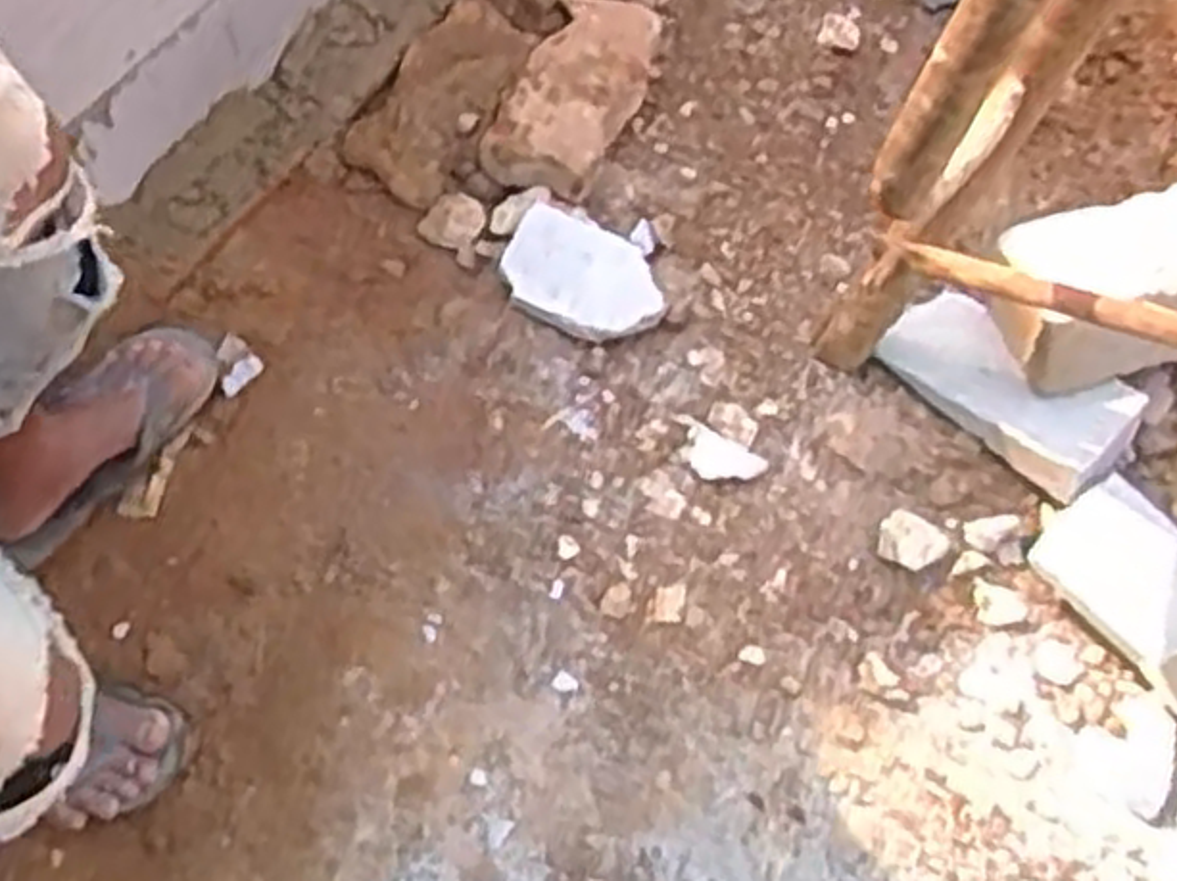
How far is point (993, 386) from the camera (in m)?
1.082
